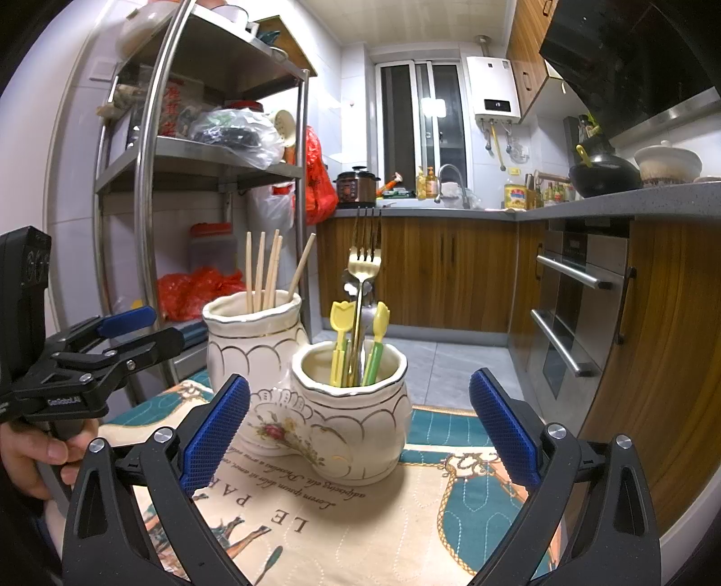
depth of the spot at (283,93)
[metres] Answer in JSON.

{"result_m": 1.162}

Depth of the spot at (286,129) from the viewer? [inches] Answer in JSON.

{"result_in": 47.5}

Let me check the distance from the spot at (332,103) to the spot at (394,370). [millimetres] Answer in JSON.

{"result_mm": 2184}

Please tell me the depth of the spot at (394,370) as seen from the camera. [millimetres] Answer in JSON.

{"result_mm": 191}

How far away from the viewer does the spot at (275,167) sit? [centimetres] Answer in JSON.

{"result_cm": 66.1}

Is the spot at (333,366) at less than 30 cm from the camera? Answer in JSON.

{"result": true}

